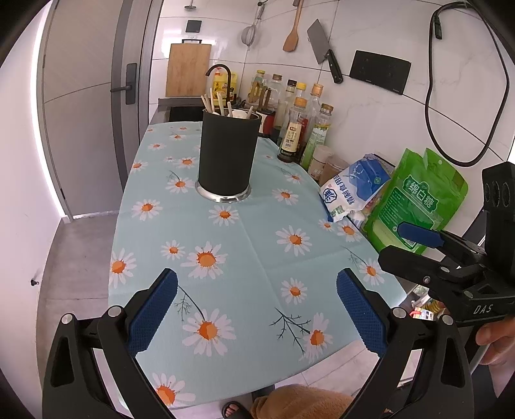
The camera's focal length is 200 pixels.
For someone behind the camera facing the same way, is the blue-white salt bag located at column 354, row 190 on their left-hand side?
No.
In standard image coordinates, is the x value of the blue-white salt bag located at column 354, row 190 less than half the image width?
No.
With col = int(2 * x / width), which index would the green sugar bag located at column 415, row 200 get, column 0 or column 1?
Column 1.
